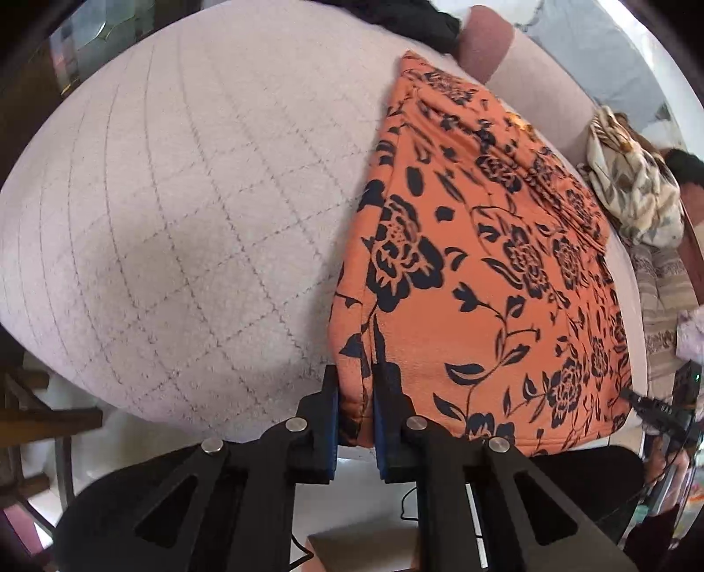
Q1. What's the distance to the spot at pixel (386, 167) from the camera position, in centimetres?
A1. Roughly 17.2 centimetres from the viewpoint.

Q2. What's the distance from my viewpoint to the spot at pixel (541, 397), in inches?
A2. 7.1 inches from the camera.

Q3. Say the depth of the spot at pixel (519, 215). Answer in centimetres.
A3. About 22.7 centimetres.

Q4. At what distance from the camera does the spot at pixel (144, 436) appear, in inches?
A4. About 3.8 inches from the camera.

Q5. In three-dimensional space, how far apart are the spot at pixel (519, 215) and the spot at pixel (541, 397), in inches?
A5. About 7.0 inches apart.

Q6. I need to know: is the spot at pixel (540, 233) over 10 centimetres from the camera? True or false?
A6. true

